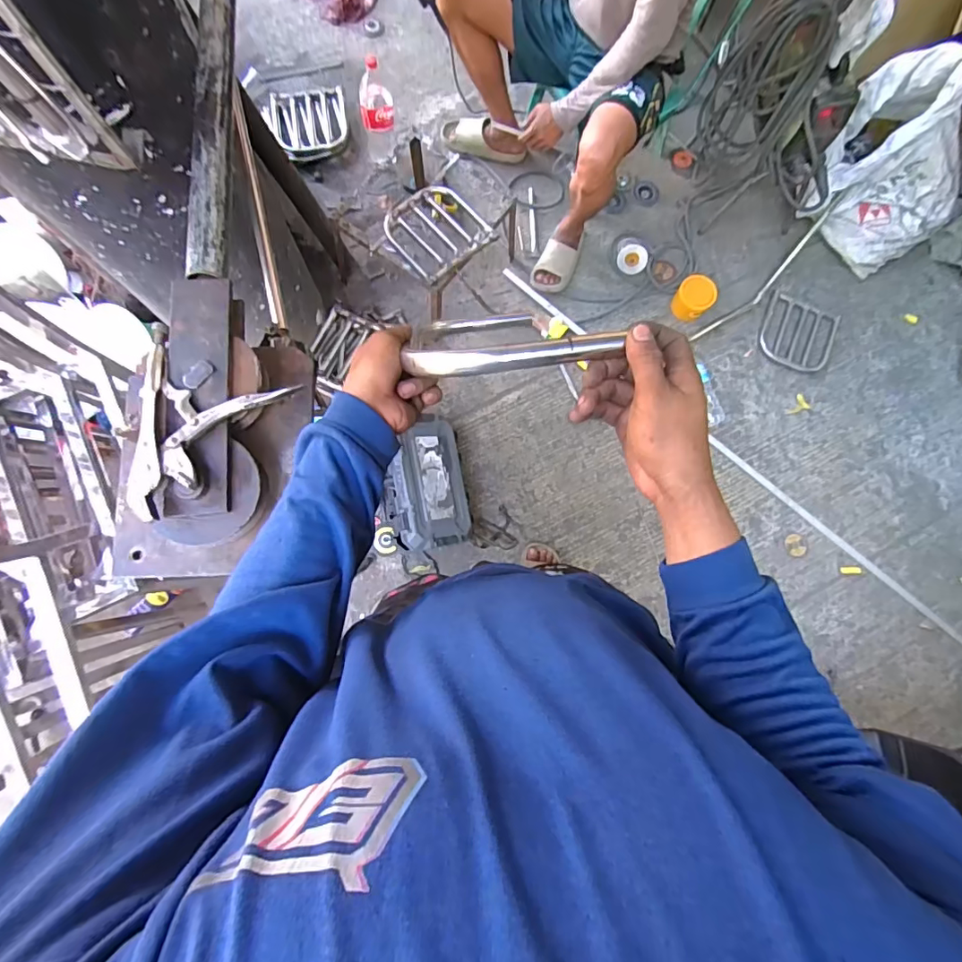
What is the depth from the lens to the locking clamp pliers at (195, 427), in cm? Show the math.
Edges: (131, 511), (302, 384)
Actual size across the view ≈ 23.5 cm
Apparent size = √((302 - 131)² + (511 - 384)²) = 213 px
Focal length ≈ 500 px
Depth = focal length · actual size / apparent size = 500 · 23.5 / 213 = 55.2 cm
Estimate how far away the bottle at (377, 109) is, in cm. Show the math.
Edges: (367, 54), (384, 163)
Actual size across the view ≈ 34.3 cm
Apparent size = √((384 - 367)² + (163 - 54)²) = 110 px
Depth = focal length · actual size / apparent size = 500 · 34.3 / 110 = 155.9 cm
